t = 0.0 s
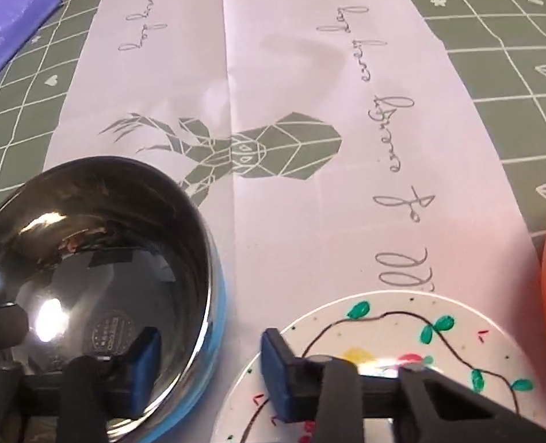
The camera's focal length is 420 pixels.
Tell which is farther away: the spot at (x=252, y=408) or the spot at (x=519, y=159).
the spot at (x=519, y=159)
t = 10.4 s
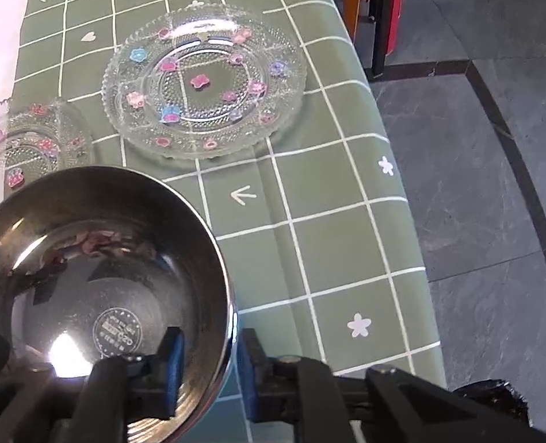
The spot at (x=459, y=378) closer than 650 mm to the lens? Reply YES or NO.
NO
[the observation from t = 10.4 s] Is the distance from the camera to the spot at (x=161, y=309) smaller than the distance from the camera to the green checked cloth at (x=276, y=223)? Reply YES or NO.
YES
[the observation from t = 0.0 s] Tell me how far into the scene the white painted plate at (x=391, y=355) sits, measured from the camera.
177 mm
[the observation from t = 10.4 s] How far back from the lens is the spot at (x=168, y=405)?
84 mm
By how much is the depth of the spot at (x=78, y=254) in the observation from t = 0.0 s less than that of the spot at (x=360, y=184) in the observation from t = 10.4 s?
98 mm
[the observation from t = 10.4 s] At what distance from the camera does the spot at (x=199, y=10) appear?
336 mm
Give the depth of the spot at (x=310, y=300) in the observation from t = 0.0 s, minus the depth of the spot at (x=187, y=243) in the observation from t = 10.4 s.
52 mm
